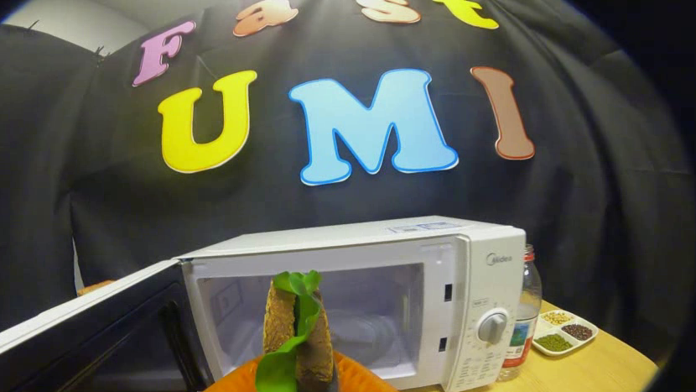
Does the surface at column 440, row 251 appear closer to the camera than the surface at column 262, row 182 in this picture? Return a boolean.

True

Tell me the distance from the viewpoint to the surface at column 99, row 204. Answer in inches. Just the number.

23.3

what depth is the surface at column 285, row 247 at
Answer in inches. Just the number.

10.9

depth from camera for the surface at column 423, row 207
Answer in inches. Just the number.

22.3

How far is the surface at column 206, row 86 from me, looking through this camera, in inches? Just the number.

25.3

